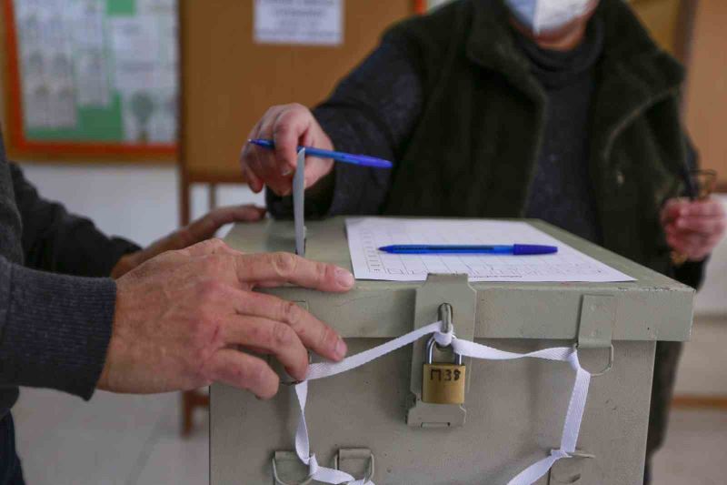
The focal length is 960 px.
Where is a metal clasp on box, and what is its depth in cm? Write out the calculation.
Position in the image: (597, 326)
Edge pixels: (596, 295), (599, 375)
Apparent size = sqrt((599 - 596)**2 + (375 - 295)**2) = 80 px
Real size ~ 5.9 cm
Distance from the camera = focal length * real size / apparent size = 960 * 5.9 / 80 = 70.8 cm
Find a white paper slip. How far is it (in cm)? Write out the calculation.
Position in the image: (466, 264)
Edge pixels: (349, 242), (632, 280)
Apparent size = sqrt((632 - 349)**2 + (280 - 242)**2) = 286 px
Real size ~ 23.3 cm
Distance from the camera = focal length * real size / apparent size = 960 * 23.3 / 286 = 78.2 cm
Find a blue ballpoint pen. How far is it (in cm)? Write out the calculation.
Position in the image: (470, 249)
Edge pixels: (379, 249), (557, 249)
Apparent size = 557 - 379 = 178 px
Real size ~ 14.9 cm
Distance from the camera = focal length * real size / apparent size = 960 * 14.9 / 178 = 80.4 cm
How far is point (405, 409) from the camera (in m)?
0.733
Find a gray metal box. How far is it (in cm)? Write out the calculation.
Position in the image: (493, 389)
Edge pixels: (214, 399), (686, 338)
Apparent size = sqrt((686 - 214)**2 + (399 - 338)**2) = 476 px
Real size ~ 36.4 cm
Distance from the camera = focal length * real size / apparent size = 960 * 36.4 / 476 = 73.4 cm
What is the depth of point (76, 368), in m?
0.671
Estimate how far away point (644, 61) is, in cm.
118.8
